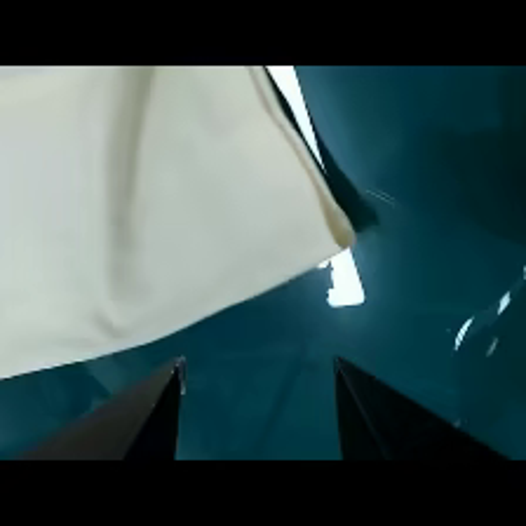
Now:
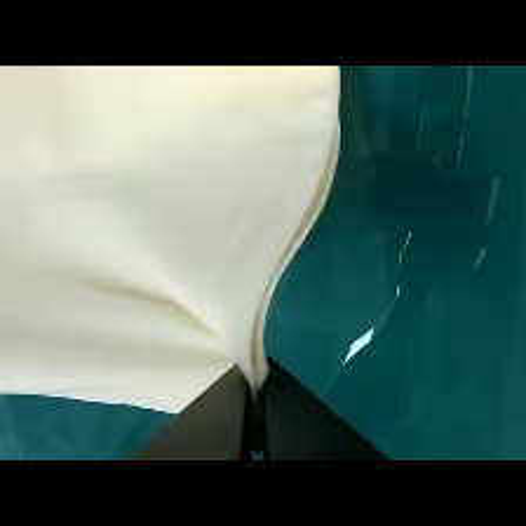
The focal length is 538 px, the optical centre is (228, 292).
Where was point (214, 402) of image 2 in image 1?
on the gripper
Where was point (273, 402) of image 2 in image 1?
on the gripper
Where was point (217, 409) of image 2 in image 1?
on the gripper
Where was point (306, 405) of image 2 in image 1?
on the gripper
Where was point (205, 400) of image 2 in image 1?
on the gripper
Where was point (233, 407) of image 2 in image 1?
on the gripper
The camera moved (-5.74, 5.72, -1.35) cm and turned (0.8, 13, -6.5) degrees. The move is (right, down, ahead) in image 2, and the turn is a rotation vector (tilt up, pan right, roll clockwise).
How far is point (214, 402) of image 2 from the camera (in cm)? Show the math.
Match in image 1: it moves with the camera, so can't triangulate
Depth ≈ 13.2 cm
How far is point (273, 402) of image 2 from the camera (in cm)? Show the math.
Match in image 1: it moves with the camera, so can't triangulate
Depth ≈ 13.4 cm
